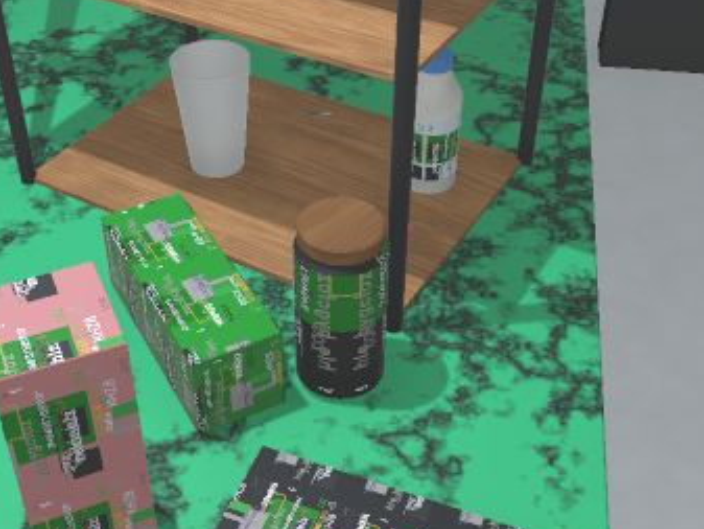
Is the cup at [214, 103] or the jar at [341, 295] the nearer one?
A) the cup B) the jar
B
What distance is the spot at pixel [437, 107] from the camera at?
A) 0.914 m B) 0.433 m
A
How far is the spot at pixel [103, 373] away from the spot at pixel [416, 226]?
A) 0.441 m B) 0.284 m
A
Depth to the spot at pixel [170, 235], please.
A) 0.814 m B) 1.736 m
A
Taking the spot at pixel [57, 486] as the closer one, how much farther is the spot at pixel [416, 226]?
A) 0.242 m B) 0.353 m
B
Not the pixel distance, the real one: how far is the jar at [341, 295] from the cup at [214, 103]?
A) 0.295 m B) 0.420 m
A
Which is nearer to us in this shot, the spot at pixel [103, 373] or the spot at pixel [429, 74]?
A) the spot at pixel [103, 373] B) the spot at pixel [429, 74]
A
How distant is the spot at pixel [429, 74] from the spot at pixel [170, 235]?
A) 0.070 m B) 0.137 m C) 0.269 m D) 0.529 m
C
